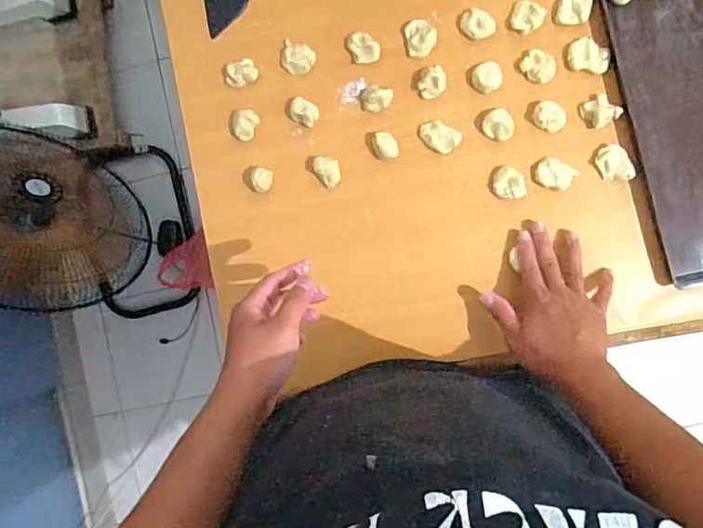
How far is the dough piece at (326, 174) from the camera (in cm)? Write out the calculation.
Opposite edges: (328, 156), (328, 188)
True size ≈ 3.8 cm
Size in the image = 188 - 156 = 32 px
Focal length ≈ 540 px
Depth = focal length · true size / size in the image = 540 · 3.8 / 32 = 64.1 cm
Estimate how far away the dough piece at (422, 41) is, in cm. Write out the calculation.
Opposite edges: (420, 19), (420, 58)
True size ≈ 4.6 cm
Size in the image = 58 - 19 = 39 px
Depth = focal length · true size / size in the image = 540 · 4.6 / 39 = 63.7 cm
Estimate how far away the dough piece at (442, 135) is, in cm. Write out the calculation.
Opposite edges: (420, 126), (457, 147)
True size ≈ 5.0 cm
Size in the image = √((457 - 420)² + (147 - 126)²) = 43 px
Depth = focal length · true size / size in the image = 540 · 5.0 / 43 = 62.8 cm
